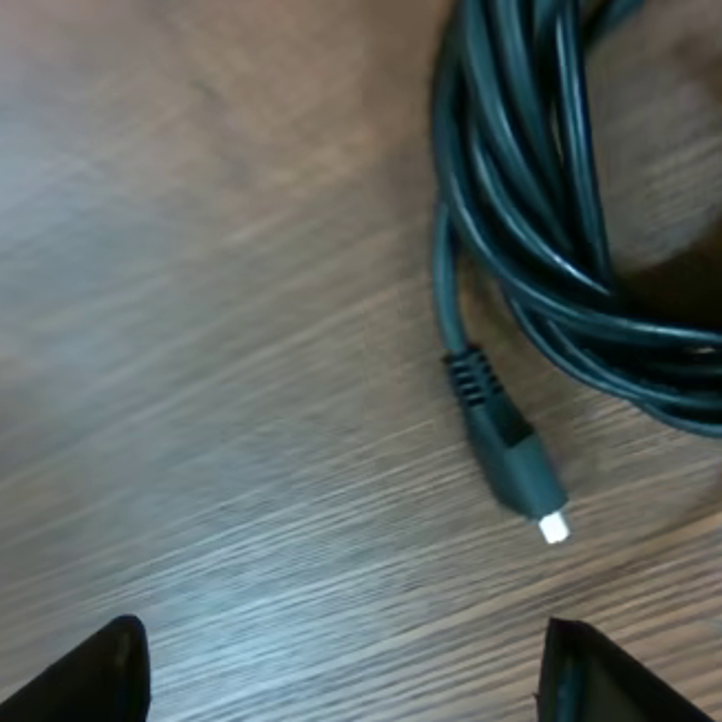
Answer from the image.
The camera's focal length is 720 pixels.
| lateral correction for the plug at column 506, row 444 | right |
